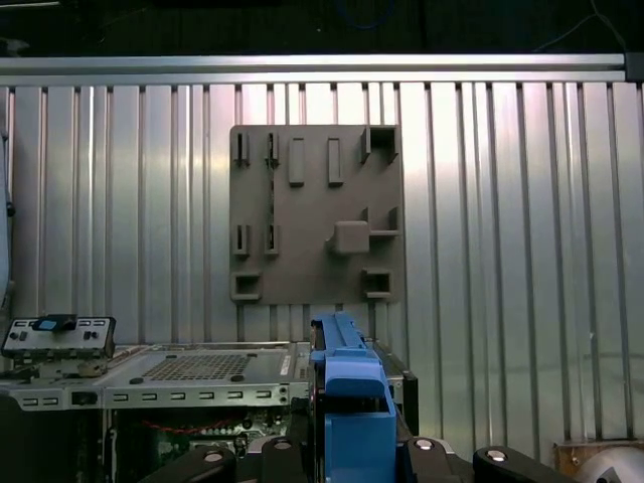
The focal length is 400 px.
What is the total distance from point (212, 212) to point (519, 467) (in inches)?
17.18

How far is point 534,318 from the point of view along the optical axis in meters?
0.492

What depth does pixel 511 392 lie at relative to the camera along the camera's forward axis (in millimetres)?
487

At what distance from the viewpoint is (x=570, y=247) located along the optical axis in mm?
498

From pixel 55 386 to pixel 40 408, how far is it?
17 mm

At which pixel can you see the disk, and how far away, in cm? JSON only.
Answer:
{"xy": [347, 393], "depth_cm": 11.7}

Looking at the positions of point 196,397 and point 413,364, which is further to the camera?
point 413,364

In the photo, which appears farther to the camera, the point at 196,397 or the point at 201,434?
the point at 201,434

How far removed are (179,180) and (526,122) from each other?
0.443 m

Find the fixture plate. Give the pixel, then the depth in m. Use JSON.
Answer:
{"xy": [313, 211], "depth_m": 0.477}

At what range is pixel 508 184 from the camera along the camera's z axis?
499 millimetres

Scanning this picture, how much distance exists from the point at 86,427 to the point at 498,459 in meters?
0.487

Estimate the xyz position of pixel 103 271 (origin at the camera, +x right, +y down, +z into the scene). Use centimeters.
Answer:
(-26.4, 3.0, 47.6)

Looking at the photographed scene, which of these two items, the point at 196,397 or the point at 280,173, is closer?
the point at 196,397

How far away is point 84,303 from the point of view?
0.473 m

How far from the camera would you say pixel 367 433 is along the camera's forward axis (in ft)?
0.376

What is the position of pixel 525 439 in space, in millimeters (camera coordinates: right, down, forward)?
(251, 237, 485)

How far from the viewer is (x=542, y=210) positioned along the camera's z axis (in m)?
0.499

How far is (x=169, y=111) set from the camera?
1.603ft
